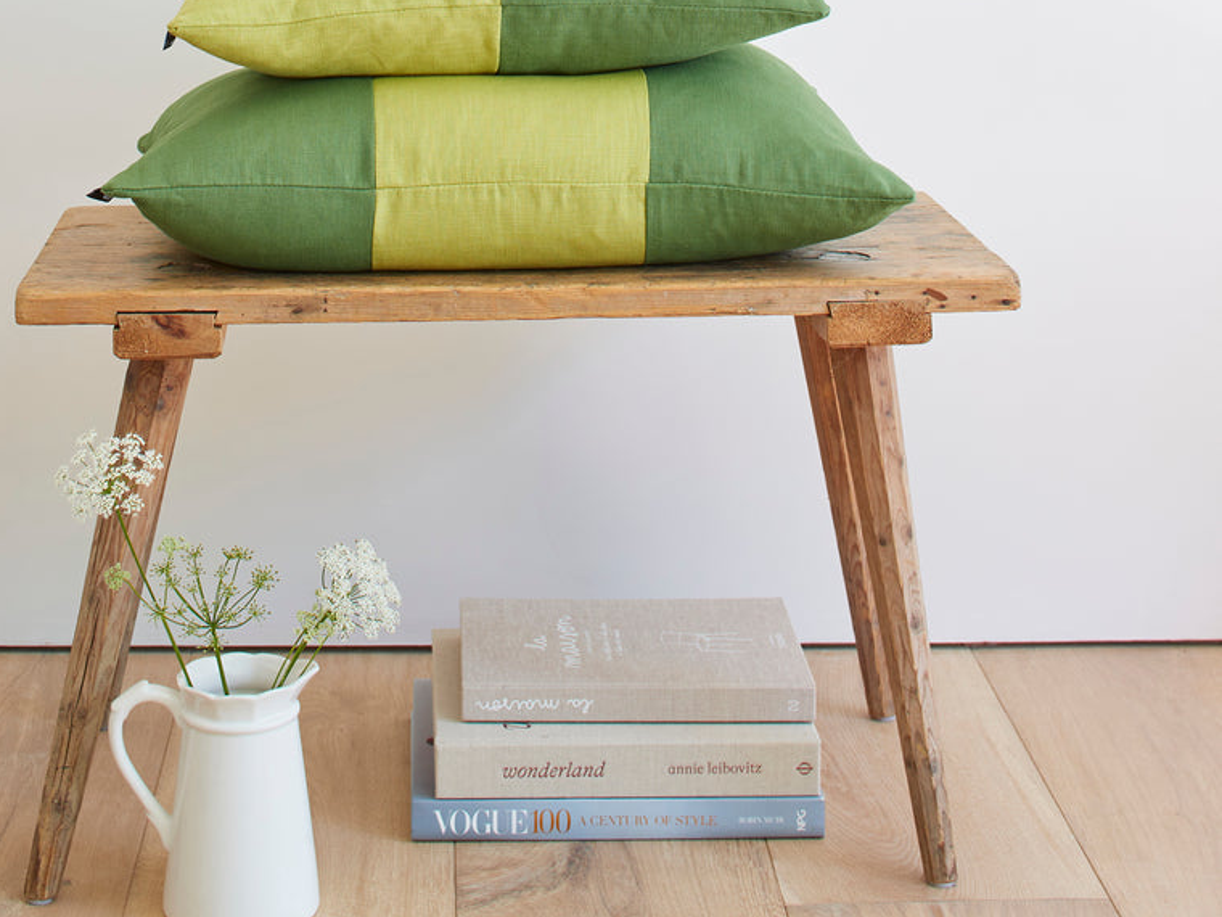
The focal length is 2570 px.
Input: What is the direct line distance between the green and chartreuse cushion located at column 508, row 168 and the spot at column 505, row 82?
Output: 0.2 feet.
Input: What depth would a depth sensor at the camera report for the bench top plank?
A. 43.7 feet B. 22.6 feet C. 6.1 feet D. 11.7 feet
Output: C
Input: What depth would a depth sensor at the camera report for the white ceramic jug?
A. 6.2 feet B. 3.2 feet C. 22.7 feet D. 11.9 feet
Output: A
Input: Guess how far the blue book located at column 587, row 810 is from the lens.
A. 13.3 feet B. 6.7 feet
Output: B
Input: Does the green and chartreuse cushion located at column 508, row 168 sit beyond the 9 feet mark from the camera?
A. No B. Yes
Output: A
